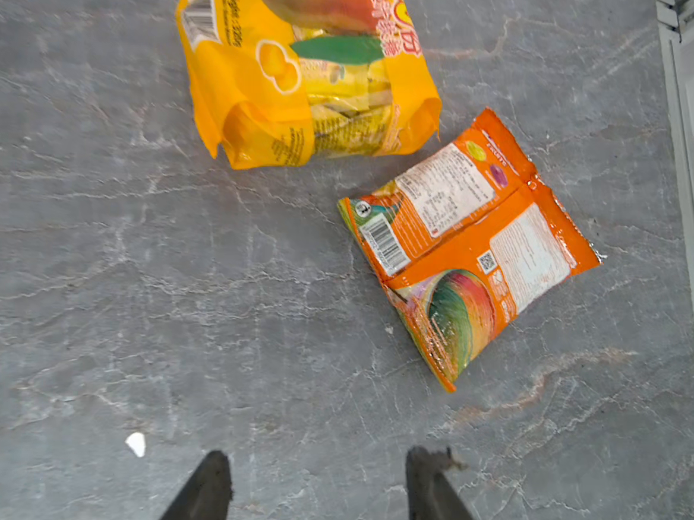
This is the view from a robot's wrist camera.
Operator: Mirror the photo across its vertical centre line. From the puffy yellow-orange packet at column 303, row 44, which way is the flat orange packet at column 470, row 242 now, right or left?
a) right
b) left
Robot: b
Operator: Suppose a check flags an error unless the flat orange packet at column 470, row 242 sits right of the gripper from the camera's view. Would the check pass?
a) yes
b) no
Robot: a
